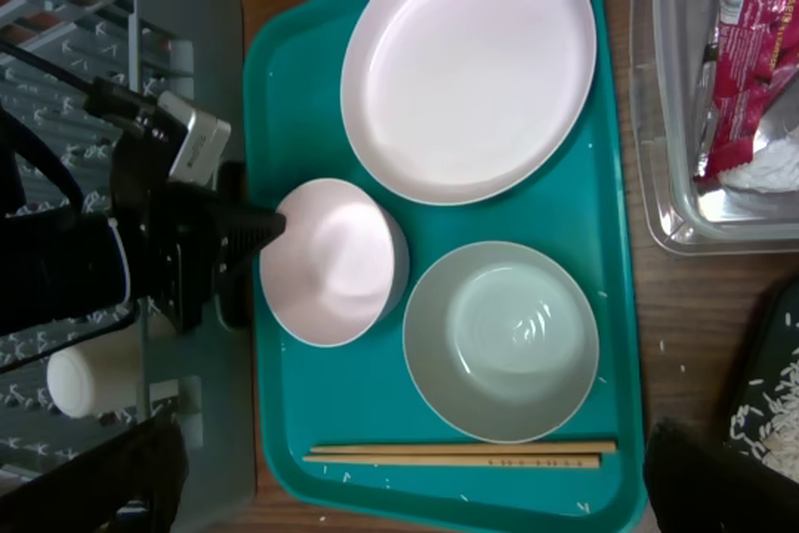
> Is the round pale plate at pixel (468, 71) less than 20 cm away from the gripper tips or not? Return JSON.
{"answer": false}
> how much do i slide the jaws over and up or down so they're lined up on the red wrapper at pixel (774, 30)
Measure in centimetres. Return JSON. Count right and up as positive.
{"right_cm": 18.5, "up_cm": 7.9}
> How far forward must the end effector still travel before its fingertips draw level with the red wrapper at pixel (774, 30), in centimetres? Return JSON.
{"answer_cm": 20.3}
